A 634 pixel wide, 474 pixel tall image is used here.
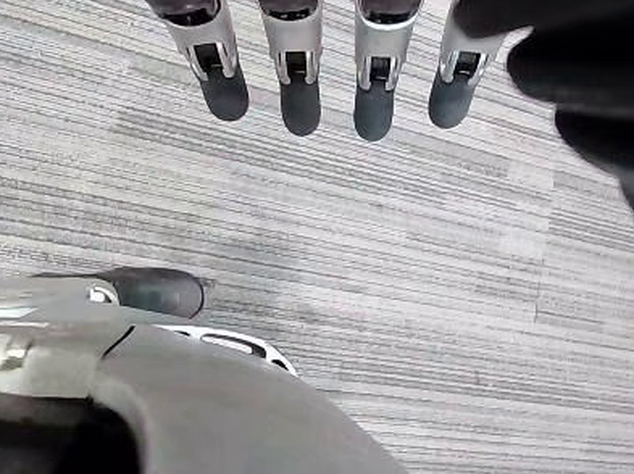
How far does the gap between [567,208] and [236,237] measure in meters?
0.47

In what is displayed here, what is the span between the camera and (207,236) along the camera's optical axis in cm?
58.5

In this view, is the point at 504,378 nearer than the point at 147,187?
No

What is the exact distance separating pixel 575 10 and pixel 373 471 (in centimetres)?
7.7

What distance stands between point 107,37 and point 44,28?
2.43 inches

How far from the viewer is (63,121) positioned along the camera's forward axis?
55.6 centimetres

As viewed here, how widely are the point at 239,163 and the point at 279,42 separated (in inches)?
18.21

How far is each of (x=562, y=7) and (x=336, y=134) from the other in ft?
1.86

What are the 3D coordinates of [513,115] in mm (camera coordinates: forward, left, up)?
(669, -277, 171)

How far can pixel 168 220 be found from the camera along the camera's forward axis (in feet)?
1.89

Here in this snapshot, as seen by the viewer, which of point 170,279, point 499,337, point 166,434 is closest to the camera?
point 166,434

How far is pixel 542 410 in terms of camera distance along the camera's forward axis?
0.68m

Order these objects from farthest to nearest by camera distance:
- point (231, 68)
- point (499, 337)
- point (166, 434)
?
point (499, 337), point (231, 68), point (166, 434)

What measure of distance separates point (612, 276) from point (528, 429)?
0.860 ft

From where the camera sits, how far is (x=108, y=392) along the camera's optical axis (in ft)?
0.34

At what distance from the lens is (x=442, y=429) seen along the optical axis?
2.135 feet

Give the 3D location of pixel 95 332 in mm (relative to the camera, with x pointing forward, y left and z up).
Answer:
(128, 55, -24)

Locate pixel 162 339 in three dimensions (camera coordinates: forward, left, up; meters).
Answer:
(0.126, 0.039, -0.026)

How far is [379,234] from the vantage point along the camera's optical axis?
0.63 m

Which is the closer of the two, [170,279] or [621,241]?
[170,279]

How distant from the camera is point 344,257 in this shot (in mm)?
620

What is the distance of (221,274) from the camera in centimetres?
58.8

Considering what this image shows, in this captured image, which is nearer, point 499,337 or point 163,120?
point 163,120
